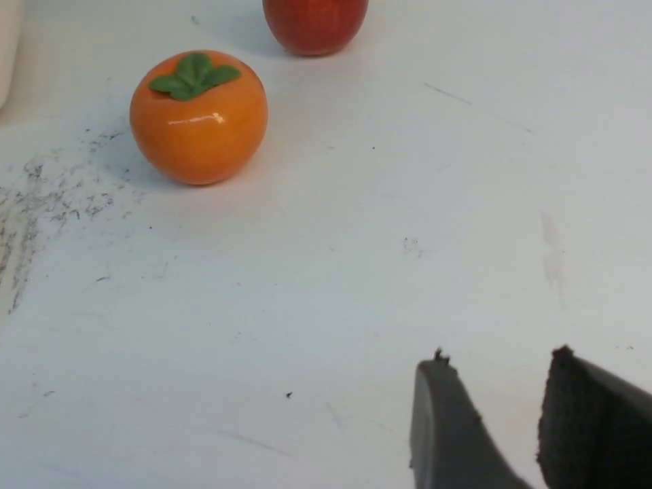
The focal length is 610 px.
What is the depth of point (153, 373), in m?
0.282
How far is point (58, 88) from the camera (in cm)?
51.2
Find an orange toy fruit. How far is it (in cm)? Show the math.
Location: (197, 104)
Endpoints: (158, 169), (241, 62)
Size in the image = √((241 − 158)² + (169 − 62)²) = 135 px
Real size ≈ 8.0 cm
Depth = focal length × real size / size in the image = 610 × 8.0 / 135 = 36.1 cm
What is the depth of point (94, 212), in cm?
37.9
